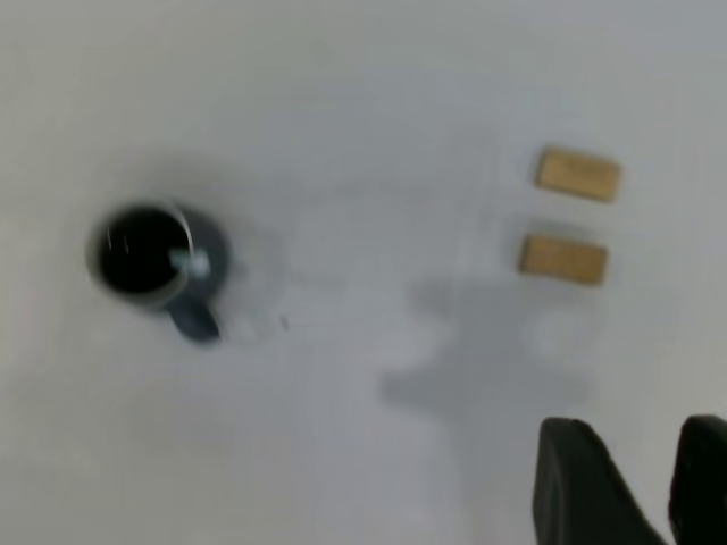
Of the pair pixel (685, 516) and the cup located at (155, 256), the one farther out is the cup located at (155, 256).
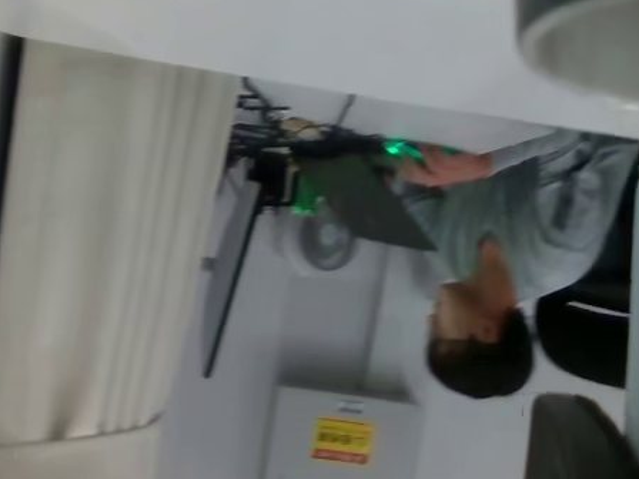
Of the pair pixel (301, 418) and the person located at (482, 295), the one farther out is pixel (301, 418).
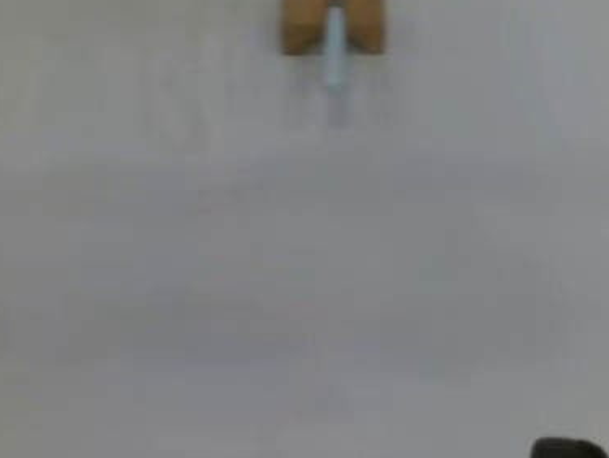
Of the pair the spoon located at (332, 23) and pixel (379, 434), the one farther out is the spoon located at (332, 23).
